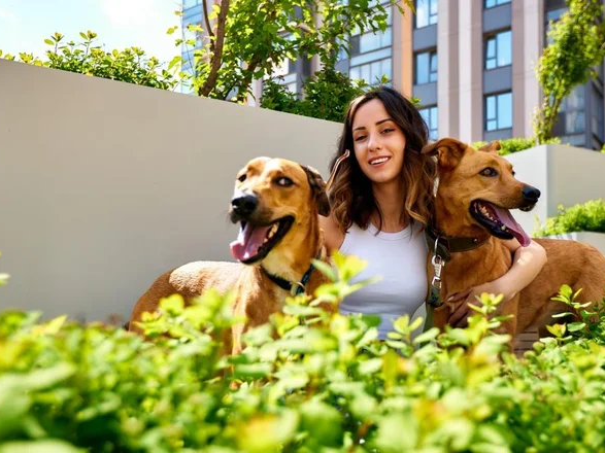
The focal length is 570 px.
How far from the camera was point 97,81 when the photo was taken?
10.4 feet

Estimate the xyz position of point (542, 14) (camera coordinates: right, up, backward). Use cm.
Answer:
(797, 703, -1882)

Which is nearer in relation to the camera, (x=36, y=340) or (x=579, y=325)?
(x=36, y=340)

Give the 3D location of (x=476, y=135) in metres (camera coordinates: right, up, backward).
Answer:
(6.19, 3.24, -20.18)

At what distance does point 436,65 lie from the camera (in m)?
21.4

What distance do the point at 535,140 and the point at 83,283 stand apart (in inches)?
416

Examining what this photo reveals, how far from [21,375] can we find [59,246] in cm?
247

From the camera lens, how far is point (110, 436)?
2.50 feet

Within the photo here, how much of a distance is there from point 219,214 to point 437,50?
19.6 meters

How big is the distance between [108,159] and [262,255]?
1.21 meters

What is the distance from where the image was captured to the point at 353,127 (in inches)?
136

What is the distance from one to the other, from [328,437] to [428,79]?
73.0 ft

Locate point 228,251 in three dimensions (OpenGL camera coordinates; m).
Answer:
(-0.47, -0.16, -3.63)

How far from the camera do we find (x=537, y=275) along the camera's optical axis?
3561 millimetres

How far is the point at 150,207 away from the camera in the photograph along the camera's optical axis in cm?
325

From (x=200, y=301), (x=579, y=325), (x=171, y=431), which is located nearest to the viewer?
(x=171, y=431)

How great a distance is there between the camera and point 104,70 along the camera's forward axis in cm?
464

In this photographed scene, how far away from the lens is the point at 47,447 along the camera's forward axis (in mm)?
502

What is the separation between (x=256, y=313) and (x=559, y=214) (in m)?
7.15

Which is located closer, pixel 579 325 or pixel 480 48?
pixel 579 325

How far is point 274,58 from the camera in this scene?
5083mm

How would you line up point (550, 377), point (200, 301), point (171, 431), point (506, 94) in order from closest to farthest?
point (171, 431) < point (200, 301) < point (550, 377) < point (506, 94)
